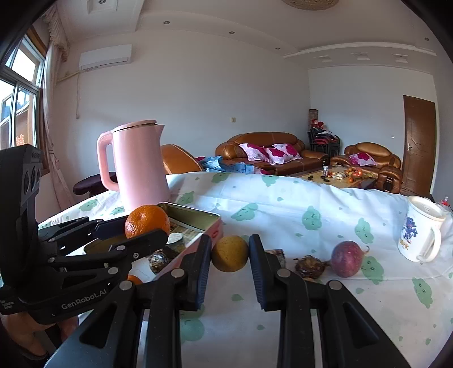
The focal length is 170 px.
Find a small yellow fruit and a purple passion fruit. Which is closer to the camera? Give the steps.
Small yellow fruit: at (230, 254), depth ≈ 10.8 cm
Purple passion fruit: at (347, 258), depth ≈ 17.1 cm
Depths: 10.8 < 17.1
Closer to the camera: small yellow fruit
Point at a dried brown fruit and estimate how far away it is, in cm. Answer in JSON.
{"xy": [309, 267], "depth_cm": 19.5}
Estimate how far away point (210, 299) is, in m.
0.182
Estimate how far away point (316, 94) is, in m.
3.574
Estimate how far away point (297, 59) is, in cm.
298.7
